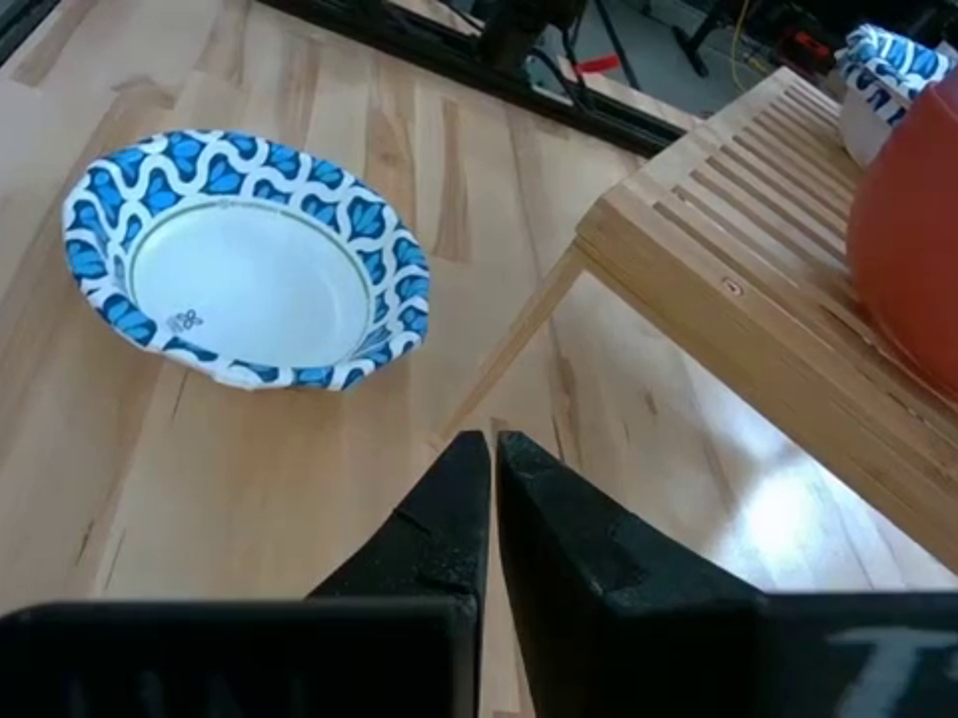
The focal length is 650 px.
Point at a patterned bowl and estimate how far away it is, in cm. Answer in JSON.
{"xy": [248, 262], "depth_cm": 36.0}
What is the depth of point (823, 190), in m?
0.337
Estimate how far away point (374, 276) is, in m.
0.358
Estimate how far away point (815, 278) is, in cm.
25.7
